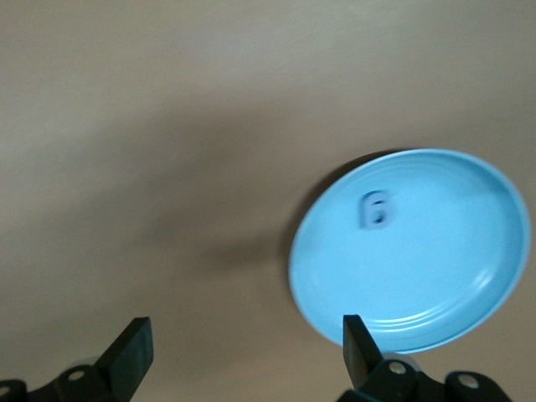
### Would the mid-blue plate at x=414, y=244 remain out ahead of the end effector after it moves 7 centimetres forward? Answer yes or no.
Yes.

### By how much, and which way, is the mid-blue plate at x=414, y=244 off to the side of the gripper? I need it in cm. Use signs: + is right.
14.1

